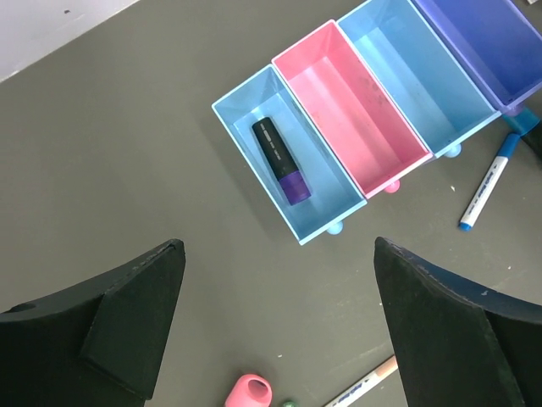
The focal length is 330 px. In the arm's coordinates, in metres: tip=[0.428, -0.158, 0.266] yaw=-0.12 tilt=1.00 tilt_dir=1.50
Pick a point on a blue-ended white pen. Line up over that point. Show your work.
Blue-ended white pen: at (512, 139)
Where the gripper would land: (296, 246)
Error right in the picture ≈ 0.244 m
Error up in the picture ≈ 0.119 m
Picture right, in the arm's axes = (cos(yaw), sin(yaw)) = (cos(-0.12), sin(-0.12)) = (0.993, -0.120)
Picture up, in the arm's axes = (-sin(yaw), cos(yaw)) = (0.120, 0.993)
Move = error right · picture right + error up · picture up = 0.244 · (0.993, -0.120) + 0.119 · (0.120, 0.993) = (0.257, 0.089) m
New position = tip + move = (0.428, -0.158) + (0.257, 0.089) = (0.685, -0.069) m
Distance to move = √(0.257² + 0.089²) = 0.272 m
Lined up before moving (within 0.02 m)? 0.272 ≥ 0.02, so no
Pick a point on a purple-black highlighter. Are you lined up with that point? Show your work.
Purple-black highlighter: at (277, 154)
Where the gripper would land: (296, 246)
Error right in the picture ≈ -0.021 m
Error up in the picture ≈ 0.103 m
Picture right, in the arm's axes = (cos(yaw), sin(yaw)) = (cos(-0.12), sin(-0.12)) = (0.993, -0.120)
Picture up, in the arm's axes = (-sin(yaw), cos(yaw)) = (0.120, 0.993)
Move = error right · picture right + error up · picture up = -0.021 · (0.993, -0.120) + 0.103 · (0.120, 0.993) = (-0.008, 0.105) m
New position = tip + move = (0.428, -0.158) + (-0.008, 0.105) = (0.420, -0.053) m
Distance to move = √((-0.008)² + 0.105²) = 0.105 m
Lined up (within 0.02 m)? 0.105 ≥ 0.02, so no
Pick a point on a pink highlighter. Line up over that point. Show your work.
Pink highlighter: at (251, 392)
Where the gripper would land: (296, 246)
Error right in the picture ≈ -0.049 m
Error up in the picture ≈ -0.154 m
Picture right, in the arm's axes = (cos(yaw), sin(yaw)) = (cos(-0.12), sin(-0.12)) = (0.993, -0.120)
Picture up, in the arm's axes = (-sin(yaw), cos(yaw)) = (0.120, 0.993)
Move = error right · picture right + error up · picture up = -0.049 · (0.993, -0.120) + (-0.154) · (0.120, 0.993) = (-0.067, -0.147) m
New position = tip + move = (0.428, -0.158) + (-0.067, -0.147) = (0.361, -0.305) m
Distance to move = √((-0.067)² + (-0.147)²) = 0.162 m
Lined up before moving (within 0.02 m)? 0.162 ≥ 0.02, so no
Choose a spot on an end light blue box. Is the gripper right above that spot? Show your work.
End light blue box: at (262, 97)
Where the gripper would land: (296, 246)
Error right in the picture ≈ -0.037 m
Error up in the picture ≈ 0.171 m
Picture right, in the arm's axes = (cos(yaw), sin(yaw)) = (cos(-0.12), sin(-0.12)) = (0.993, -0.120)
Picture up, in the arm's axes = (-sin(yaw), cos(yaw)) = (0.120, 0.993)
Move = error right · picture right + error up · picture up = -0.037 · (0.993, -0.120) + 0.171 · (0.120, 0.993) = (-0.016, 0.174) m
New position = tip + move = (0.428, -0.158) + (-0.016, 0.174) = (0.412, 0.016) m
Distance to move = √((-0.016)² + 0.174²) = 0.175 m
Lined up (within 0.02 m)? 0.175 ≥ 0.02, so no
